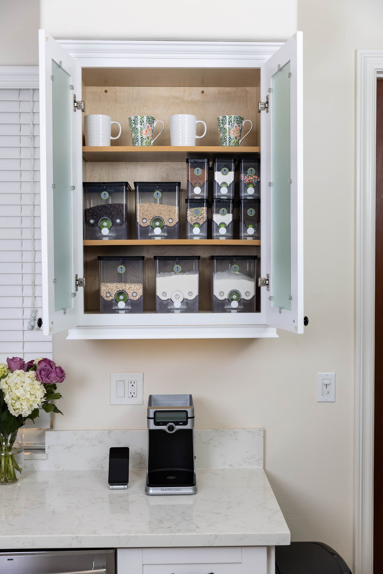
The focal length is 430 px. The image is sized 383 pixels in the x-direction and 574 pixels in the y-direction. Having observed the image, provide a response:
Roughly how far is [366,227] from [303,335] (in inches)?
19.3

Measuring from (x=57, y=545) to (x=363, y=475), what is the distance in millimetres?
1159

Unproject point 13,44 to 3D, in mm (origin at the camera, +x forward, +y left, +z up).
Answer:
(1752, 730, 994)

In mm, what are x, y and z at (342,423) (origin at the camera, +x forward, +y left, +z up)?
(1693, -600, -541)

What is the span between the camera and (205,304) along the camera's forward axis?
160 centimetres

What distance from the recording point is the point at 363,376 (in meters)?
1.68

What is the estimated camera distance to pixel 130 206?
5.31 ft

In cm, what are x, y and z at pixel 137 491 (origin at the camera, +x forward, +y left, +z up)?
(143, 18, -69)

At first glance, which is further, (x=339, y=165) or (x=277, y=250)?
(x=339, y=165)

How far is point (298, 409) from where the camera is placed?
1690 millimetres

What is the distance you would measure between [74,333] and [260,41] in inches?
47.0

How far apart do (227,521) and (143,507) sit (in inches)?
10.4

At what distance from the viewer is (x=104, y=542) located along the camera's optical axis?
1.18 m

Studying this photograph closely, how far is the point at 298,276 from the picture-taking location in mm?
1248

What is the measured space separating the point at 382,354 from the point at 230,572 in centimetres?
100

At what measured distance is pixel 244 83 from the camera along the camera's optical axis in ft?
5.26

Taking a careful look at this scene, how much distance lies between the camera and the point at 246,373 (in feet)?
5.53

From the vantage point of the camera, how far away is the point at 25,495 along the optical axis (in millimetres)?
1417

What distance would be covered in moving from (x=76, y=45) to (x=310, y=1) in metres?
0.94

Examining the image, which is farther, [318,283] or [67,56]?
[318,283]
